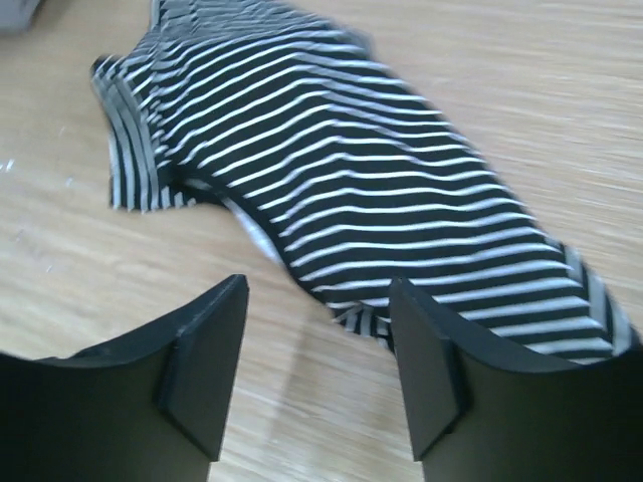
<question>which is deeper pixel (140,133) or pixel (64,410)</question>
<answer>Pixel (140,133)</answer>
<question>which is deeper pixel (145,67) or pixel (372,186)</question>
<answer>Pixel (145,67)</answer>
<question>which is deeper pixel (305,325) or pixel (124,135)</question>
<answer>Pixel (124,135)</answer>
<question>Guess how far pixel (178,162) is from the lens. Roughly is fine. Don't use digits.</question>
<answer>Twenty-five centimetres</answer>
<question>In the actual world, pixel (305,325) is how far from pixel (64,410)? Roughly is fine. Don't use digits.</question>
<answer>Twenty centimetres</answer>
<question>Measure how far pixel (372,186) and pixel (124,135) are from each other. Roughly is fine. Don't use digits.</question>
<answer>Nineteen centimetres</answer>
<question>Next, the distance between pixel (140,133) and pixel (145,67). Roughly is fine. Don't use digits.</question>
<answer>Five centimetres</answer>
